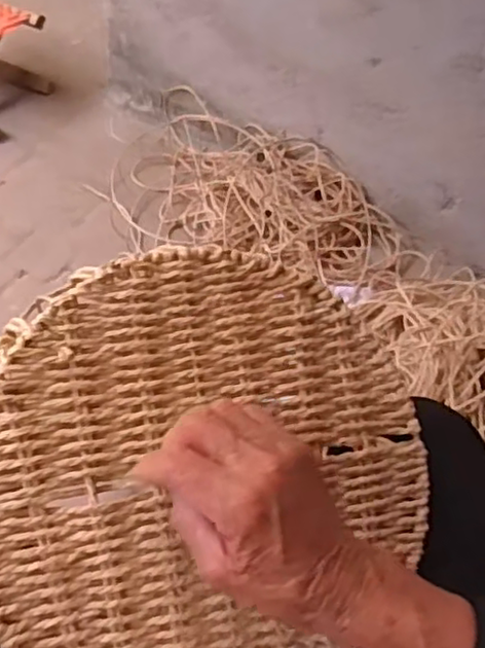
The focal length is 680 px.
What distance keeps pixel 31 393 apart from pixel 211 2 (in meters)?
1.064

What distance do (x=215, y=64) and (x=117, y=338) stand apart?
1052 mm

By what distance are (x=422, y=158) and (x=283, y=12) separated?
355 mm

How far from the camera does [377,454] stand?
0.446 meters

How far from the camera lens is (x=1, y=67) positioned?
59.10 inches

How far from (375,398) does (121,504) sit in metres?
0.177

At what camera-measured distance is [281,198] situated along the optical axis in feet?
4.439

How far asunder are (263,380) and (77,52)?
4.893 ft

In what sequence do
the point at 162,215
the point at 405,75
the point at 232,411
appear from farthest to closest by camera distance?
the point at 162,215
the point at 405,75
the point at 232,411

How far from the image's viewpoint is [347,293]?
1234mm

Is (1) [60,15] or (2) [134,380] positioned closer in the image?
(2) [134,380]

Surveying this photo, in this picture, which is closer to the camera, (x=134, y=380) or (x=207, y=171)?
(x=134, y=380)

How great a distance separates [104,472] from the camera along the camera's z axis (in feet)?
1.278

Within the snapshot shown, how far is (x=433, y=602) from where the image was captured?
1.138ft

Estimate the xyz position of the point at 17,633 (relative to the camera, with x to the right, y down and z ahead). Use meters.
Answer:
(-0.121, 0.166, 0.361)

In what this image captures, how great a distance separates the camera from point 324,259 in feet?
4.275

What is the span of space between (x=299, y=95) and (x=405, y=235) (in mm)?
347

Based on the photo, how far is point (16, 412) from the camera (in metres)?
0.375

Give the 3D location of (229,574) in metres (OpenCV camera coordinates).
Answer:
(-0.007, 0.123, 0.336)

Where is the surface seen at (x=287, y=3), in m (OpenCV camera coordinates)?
(0.073, -0.540, 1.149)

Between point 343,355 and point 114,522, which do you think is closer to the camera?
point 114,522

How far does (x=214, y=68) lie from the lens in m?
1.325

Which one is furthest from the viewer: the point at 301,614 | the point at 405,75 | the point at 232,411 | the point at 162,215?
the point at 162,215
